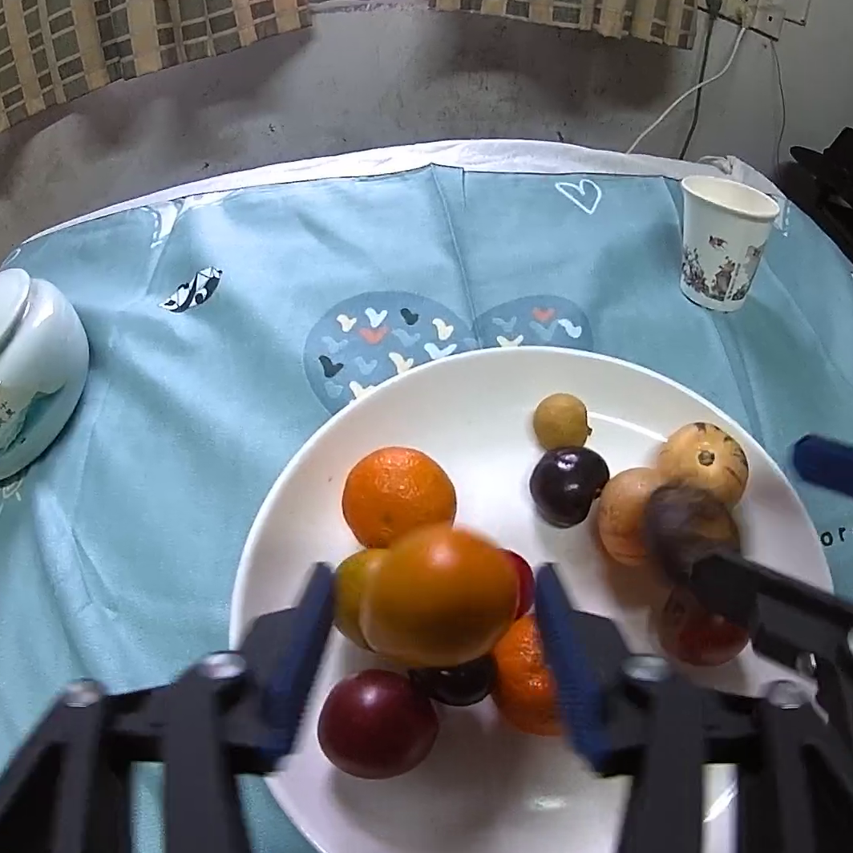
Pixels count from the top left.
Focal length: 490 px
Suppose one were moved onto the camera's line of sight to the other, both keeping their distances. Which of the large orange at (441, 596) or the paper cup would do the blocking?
the large orange

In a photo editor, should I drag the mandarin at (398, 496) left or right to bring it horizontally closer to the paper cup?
right

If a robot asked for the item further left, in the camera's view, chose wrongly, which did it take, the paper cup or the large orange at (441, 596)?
the paper cup

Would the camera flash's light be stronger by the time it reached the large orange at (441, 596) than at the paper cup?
yes

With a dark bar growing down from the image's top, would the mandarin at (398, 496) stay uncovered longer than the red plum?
no

